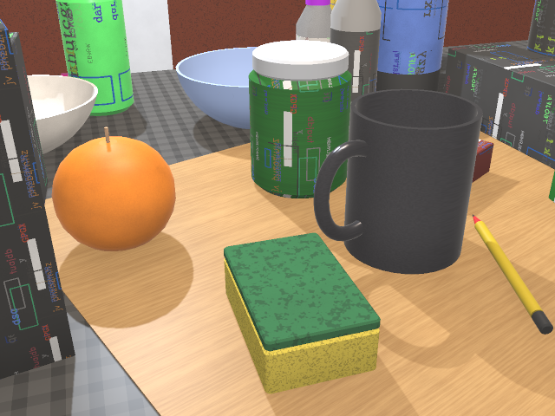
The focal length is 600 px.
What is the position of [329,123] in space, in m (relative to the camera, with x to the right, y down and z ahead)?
(0.040, -0.065, 0.467)

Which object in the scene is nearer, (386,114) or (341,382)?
(341,382)

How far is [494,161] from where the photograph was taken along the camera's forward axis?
1.850 feet

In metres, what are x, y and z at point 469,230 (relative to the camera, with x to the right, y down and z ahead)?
(0.143, 0.016, 0.449)

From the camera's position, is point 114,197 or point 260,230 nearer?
point 114,197

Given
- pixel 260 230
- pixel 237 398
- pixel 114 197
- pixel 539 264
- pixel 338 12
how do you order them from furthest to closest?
pixel 338 12
pixel 260 230
pixel 539 264
pixel 114 197
pixel 237 398

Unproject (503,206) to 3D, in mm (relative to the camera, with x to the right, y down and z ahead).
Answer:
(181, -1, 483)

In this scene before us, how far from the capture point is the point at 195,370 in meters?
0.318

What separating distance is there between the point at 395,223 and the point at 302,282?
0.087m

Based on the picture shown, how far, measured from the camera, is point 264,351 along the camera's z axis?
291mm

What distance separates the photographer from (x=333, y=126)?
47.1cm

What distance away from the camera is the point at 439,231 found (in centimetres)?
38.6

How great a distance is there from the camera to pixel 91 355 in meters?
0.331

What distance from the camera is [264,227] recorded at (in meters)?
0.454

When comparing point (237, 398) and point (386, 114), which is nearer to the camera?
point (237, 398)

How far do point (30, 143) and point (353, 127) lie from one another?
0.644ft

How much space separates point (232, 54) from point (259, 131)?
0.271 m

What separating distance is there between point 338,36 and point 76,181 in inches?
14.75

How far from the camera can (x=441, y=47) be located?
2.281 feet

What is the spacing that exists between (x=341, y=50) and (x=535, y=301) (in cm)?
23.7

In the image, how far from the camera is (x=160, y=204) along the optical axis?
40.1 cm

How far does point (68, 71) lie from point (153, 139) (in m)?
0.143

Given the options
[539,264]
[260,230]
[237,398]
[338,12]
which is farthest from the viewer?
[338,12]
